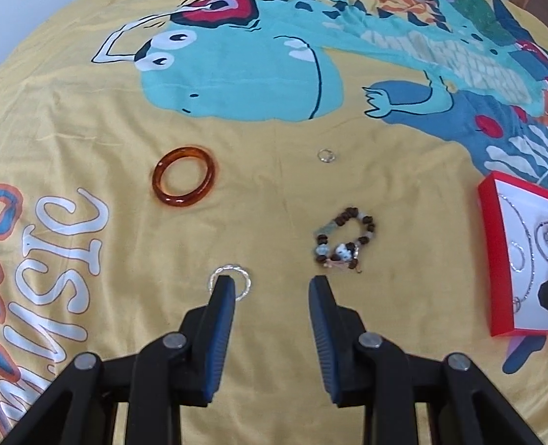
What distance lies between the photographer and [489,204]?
0.30 m

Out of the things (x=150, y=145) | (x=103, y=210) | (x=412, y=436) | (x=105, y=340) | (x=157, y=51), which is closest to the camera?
(x=412, y=436)

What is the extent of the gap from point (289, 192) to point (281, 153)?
5.4cm

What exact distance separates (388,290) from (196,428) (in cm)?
22.0

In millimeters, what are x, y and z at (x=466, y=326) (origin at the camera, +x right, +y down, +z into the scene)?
(202, 112, 257)

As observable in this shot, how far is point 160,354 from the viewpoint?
0.236 feet

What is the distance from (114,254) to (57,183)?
0.14 m

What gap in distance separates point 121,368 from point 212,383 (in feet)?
0.09

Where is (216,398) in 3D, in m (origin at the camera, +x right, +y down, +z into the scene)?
(-0.048, 0.149, 0.220)

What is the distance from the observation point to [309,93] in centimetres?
40.1

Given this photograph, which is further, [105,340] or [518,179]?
[518,179]

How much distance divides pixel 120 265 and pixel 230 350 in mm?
136

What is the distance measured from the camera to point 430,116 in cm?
39.3

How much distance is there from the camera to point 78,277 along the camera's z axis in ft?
0.83

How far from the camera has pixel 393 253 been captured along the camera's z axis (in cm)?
29.7

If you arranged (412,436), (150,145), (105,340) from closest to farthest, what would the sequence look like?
(412,436) → (105,340) → (150,145)

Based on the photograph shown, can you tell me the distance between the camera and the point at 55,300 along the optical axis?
23.7 cm

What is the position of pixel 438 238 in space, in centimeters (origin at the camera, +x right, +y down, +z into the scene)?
(18.6, 2.0, 30.4)

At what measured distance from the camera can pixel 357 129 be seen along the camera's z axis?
37.0 cm

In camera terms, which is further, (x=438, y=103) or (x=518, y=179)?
(x=438, y=103)

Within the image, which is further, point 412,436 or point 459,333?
point 459,333

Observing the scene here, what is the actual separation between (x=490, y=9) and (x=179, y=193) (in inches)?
42.90

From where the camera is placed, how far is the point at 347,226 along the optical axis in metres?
0.31
